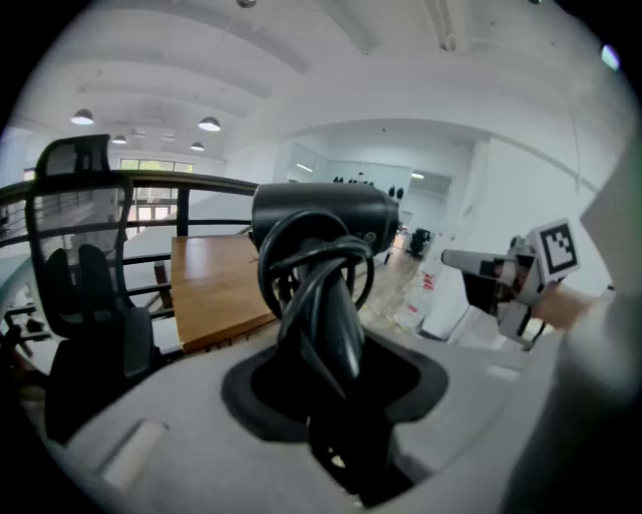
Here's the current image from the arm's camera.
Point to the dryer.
column 322, row 217

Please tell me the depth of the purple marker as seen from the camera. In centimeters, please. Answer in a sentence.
There isn't a purple marker in this view.

